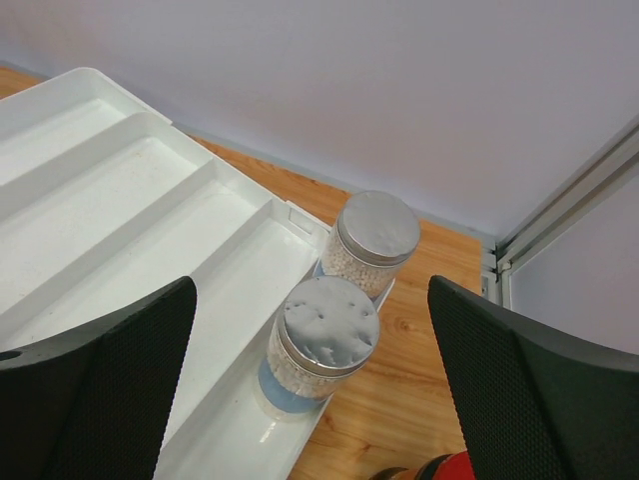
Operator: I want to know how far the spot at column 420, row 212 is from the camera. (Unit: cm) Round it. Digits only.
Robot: 51
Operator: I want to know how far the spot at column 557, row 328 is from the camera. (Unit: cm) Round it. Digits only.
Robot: 39
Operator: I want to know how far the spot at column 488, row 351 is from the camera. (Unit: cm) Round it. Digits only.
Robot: 10
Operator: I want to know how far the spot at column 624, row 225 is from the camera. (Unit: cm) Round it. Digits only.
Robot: 35
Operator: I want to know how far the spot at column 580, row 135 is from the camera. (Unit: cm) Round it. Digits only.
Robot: 39
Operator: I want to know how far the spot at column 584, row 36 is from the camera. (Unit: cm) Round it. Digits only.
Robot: 32
